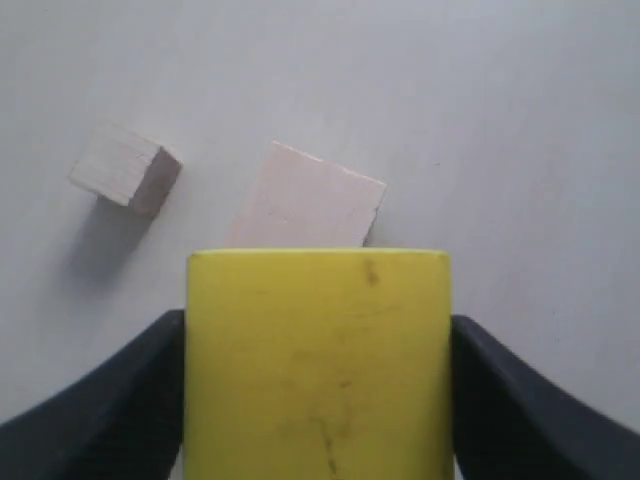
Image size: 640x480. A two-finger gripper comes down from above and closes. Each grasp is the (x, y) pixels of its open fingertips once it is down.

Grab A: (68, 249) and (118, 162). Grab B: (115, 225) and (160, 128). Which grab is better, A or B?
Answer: B

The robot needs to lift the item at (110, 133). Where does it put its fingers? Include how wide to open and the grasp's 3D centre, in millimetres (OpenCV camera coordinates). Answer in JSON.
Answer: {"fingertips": [[114, 215], [153, 135]], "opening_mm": 66, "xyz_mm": [-137, -32, 369]}

